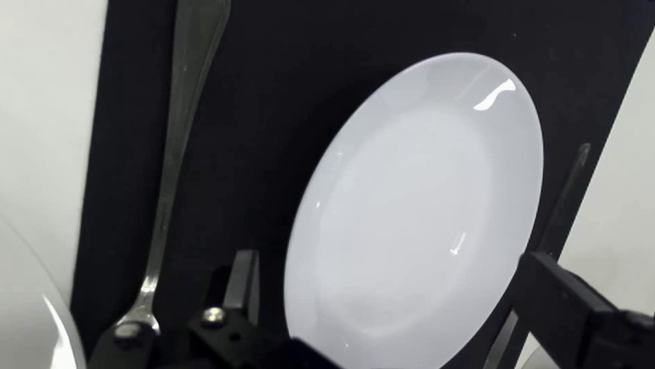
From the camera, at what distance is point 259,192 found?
0.20 metres

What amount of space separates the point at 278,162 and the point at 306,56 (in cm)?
4.5

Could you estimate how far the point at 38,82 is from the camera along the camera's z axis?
0.14 meters

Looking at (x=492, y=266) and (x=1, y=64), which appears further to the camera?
(x=492, y=266)

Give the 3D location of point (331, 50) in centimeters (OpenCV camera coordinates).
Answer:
(0.2, -5.6, 20.1)

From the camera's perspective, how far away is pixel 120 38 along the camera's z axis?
0.496ft

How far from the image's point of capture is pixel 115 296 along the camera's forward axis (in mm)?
174

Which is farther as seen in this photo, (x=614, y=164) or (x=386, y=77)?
(x=614, y=164)

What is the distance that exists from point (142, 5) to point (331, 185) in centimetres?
10.5

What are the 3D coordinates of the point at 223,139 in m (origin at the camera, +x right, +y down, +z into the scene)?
(-0.041, -0.018, 0.183)

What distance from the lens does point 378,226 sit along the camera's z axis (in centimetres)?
24.7

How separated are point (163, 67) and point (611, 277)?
496 millimetres

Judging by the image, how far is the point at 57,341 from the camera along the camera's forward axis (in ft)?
0.48

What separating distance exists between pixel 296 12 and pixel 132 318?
13.6 centimetres

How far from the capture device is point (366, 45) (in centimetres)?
21.2

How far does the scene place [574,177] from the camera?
1.207 ft

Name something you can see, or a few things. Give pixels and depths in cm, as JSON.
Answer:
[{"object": "metal utensil", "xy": [179, 127], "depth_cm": 16.9}, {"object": "black mat", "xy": [271, 44], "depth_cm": 18.4}, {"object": "small white plate", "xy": [409, 217], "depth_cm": 26.0}, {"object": "knife", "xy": [572, 175], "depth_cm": 36.5}]

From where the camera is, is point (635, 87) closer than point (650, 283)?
Yes
